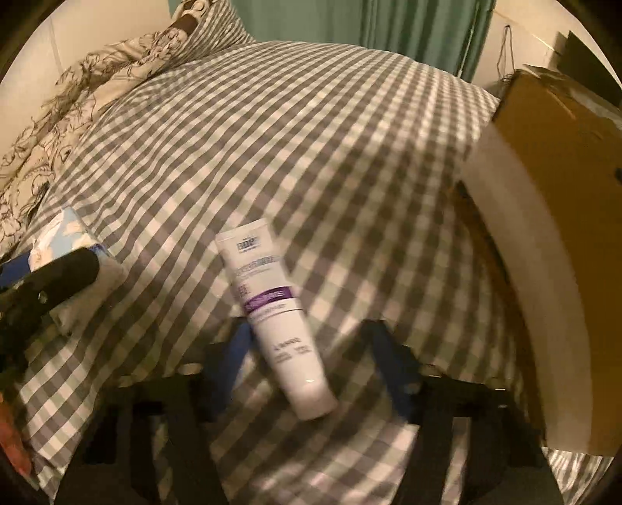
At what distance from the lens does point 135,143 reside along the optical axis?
6.86 inches

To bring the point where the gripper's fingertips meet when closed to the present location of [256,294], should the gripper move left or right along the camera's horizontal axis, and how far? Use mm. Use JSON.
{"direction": "left", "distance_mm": 28}

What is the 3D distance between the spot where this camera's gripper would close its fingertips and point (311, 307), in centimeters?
1.5

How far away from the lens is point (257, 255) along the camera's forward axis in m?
0.13

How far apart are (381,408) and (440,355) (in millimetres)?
40

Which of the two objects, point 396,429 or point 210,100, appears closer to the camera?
point 396,429

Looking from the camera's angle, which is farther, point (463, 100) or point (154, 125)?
point (463, 100)

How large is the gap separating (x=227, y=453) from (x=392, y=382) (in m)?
0.09

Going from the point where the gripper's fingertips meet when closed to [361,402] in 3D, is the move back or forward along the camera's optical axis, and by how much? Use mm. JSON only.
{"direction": "back", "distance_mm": 30}

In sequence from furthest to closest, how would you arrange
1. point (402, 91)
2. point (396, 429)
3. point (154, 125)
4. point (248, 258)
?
point (402, 91)
point (154, 125)
point (248, 258)
point (396, 429)

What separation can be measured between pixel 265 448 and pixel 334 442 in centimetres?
3.5

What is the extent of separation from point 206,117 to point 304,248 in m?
0.17

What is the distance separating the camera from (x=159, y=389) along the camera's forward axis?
0.195 ft

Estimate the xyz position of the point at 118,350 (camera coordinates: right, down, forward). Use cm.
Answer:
(-12.1, 5.6, 10.8)

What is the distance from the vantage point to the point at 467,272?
12.4cm

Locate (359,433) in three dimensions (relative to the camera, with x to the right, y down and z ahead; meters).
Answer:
(0.023, 0.081, 0.090)

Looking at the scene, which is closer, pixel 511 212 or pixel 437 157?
pixel 511 212

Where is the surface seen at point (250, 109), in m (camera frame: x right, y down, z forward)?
(-0.058, -0.146, 0.193)

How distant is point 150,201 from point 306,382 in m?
0.16

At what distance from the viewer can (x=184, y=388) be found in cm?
6.2

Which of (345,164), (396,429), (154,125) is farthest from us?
(154,125)

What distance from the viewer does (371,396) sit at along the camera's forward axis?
10.0 centimetres

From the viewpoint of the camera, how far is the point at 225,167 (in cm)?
16.4

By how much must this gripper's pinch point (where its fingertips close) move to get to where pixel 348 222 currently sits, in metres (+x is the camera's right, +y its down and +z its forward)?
(0.021, -0.060, 0.011)

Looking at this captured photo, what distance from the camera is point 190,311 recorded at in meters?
0.12

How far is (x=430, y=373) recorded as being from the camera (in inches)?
2.94

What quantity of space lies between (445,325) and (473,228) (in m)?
0.07
